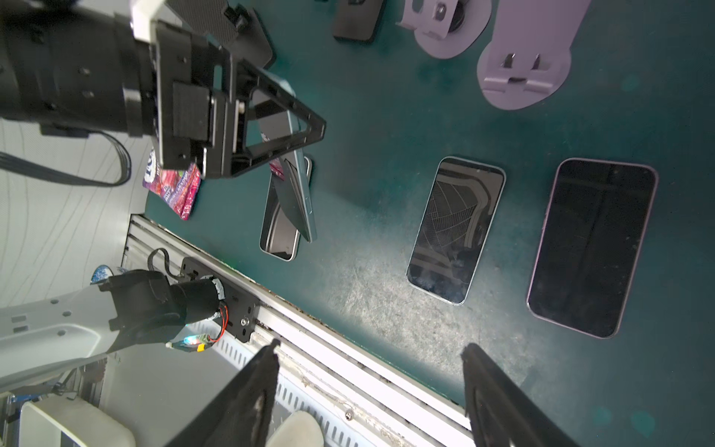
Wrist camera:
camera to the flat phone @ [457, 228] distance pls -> 0.281 m
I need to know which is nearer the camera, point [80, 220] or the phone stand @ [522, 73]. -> the phone stand @ [522, 73]
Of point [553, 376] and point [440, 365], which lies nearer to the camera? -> point [553, 376]
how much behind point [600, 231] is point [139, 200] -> 0.345 m
